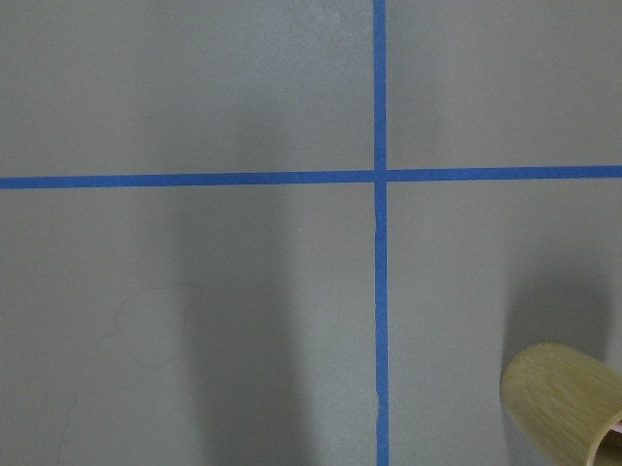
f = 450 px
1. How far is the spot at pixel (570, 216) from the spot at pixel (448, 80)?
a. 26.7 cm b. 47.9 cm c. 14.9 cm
c
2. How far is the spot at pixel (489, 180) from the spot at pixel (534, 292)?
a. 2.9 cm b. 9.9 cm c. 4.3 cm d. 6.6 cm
b
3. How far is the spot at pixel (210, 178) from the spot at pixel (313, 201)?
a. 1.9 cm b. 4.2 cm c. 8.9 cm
c
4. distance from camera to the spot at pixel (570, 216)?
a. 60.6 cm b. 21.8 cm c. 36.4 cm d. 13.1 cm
c
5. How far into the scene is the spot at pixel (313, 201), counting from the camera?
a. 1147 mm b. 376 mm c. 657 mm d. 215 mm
b
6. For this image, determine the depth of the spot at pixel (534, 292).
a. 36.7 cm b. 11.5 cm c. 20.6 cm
a
